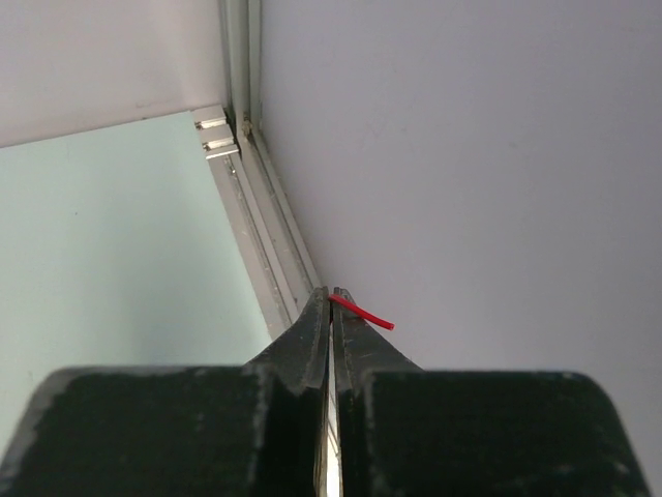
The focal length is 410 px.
Under 210 millimetres from the camera, the spot at pixel (x=593, y=139)? True or false? Answer: True.
How far from the spot at pixel (x=563, y=39) is the spot at pixel (x=593, y=139)? Answer: 30 millimetres.
which of the spot at pixel (x=107, y=109) and the spot at pixel (x=423, y=39) does the camera see from farther away Answer: The spot at pixel (x=107, y=109).
Could you estimate how far the spot at pixel (x=322, y=329) is from the camera? Answer: 101 millimetres.
